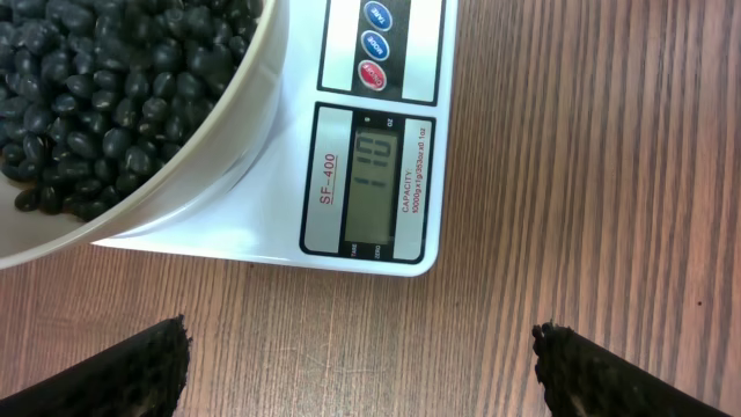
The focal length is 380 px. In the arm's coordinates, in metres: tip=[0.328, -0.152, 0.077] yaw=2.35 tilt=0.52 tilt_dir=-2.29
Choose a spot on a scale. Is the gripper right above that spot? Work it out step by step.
Scale: pixel (332, 204)
Where the gripper would land: (377, 291)
Offset right in the image: about -0.019 m
Offset up in the image: about 0.042 m
Image right, in the arm's axes = (cos(yaw), sin(yaw)) = (cos(2.35), sin(2.35)) = (-0.703, 0.711)
Image up, in the arm's axes = (-sin(yaw), cos(yaw)) = (-0.711, -0.703)
Move = offset right * image right + offset up * image up = -0.019 * (-0.703, 0.711) + 0.042 * (-0.711, -0.703) = (-0.017, -0.043) m
Target = tip + move = (0.328, -0.152) + (-0.017, -0.043) = (0.311, -0.195) m
Distance to move = sqrt((-0.017)^2 + (-0.043)^2) = 0.046 m
Lined up (within 0.02 m)? 0.046 >= 0.02, so no
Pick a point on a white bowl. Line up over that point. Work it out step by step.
White bowl: pixel (227, 139)
Where the gripper would land: (377, 291)
Offset right in the image: about -0.038 m
Offset up in the image: about 0.053 m
Image right, in the arm's axes = (cos(yaw), sin(yaw)) = (cos(2.35), sin(2.35)) = (-0.703, 0.711)
Image up, in the arm's axes = (-sin(yaw), cos(yaw)) = (-0.711, -0.703)
Move = offset right * image right + offset up * image up = -0.038 * (-0.703, 0.711) + 0.053 * (-0.711, -0.703) = (-0.011, -0.064) m
Target = tip + move = (0.328, -0.152) + (-0.011, -0.064) = (0.317, -0.216) m
Distance to move = sqrt((-0.011)^2 + (-0.064)^2) = 0.065 m
Lined up already (within 0.02 m)? 0.065 >= 0.02, so no
